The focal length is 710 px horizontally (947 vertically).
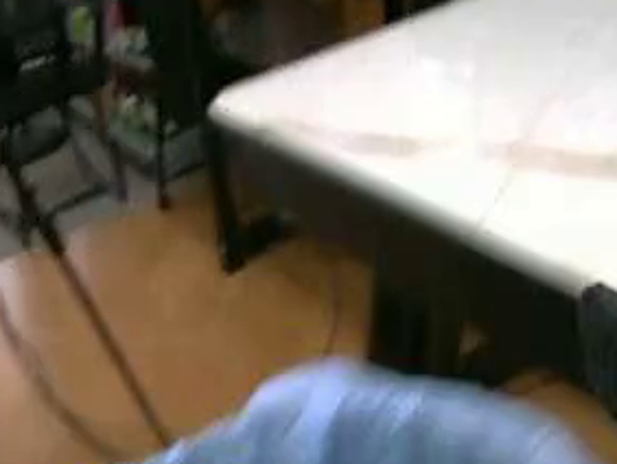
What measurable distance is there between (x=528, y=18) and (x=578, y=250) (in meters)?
0.281

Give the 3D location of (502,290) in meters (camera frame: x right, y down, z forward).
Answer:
(0.076, 0.018, 0.296)

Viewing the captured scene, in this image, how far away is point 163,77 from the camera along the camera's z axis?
6.866ft

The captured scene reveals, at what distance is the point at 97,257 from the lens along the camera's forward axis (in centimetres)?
228.0

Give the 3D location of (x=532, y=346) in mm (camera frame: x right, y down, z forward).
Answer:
(87, 34, 293)

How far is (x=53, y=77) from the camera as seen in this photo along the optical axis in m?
2.549

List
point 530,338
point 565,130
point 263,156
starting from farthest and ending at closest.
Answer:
1. point 263,156
2. point 565,130
3. point 530,338

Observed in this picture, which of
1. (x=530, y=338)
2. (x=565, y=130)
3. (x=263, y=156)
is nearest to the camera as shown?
(x=530, y=338)

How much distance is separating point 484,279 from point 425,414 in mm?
95

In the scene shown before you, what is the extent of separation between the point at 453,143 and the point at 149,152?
7.922ft

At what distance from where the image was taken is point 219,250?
2.094 metres

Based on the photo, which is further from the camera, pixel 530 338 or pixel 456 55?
pixel 456 55

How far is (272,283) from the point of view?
2.018 metres

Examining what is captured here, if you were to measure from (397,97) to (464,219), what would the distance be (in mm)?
141

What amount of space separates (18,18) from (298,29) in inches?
63.45

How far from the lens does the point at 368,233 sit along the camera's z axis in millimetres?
369

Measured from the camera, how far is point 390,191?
1.124 ft

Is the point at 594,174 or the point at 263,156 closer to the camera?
the point at 594,174

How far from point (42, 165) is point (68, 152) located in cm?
12.4

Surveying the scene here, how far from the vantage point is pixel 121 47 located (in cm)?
274.6

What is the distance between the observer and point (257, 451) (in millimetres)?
232

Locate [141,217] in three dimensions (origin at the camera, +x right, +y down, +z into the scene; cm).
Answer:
(-59.7, -3.8, 247.8)
